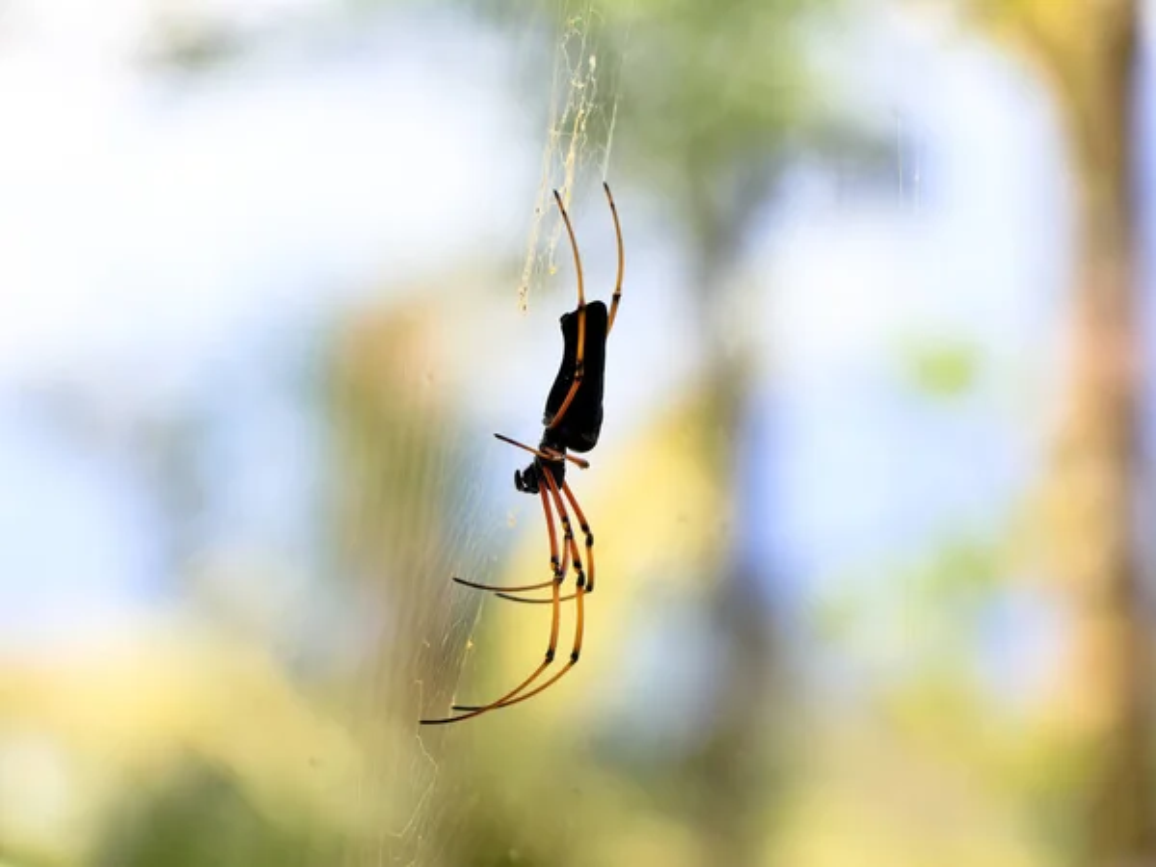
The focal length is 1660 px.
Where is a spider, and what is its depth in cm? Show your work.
Position in the image: (551, 469)
Endpoints: (521, 700), (609, 187)
Size in pixels = sqrt((609 - 521)^2 + (700 - 187)^2) = 520 px
True size ≈ 10.0 cm
Distance from the camera = focal length * true size / size in pixels = 1660 * 10.0 / 520 = 31.9 cm
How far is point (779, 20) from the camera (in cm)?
43.7
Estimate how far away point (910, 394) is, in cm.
42.7
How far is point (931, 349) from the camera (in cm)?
42.4
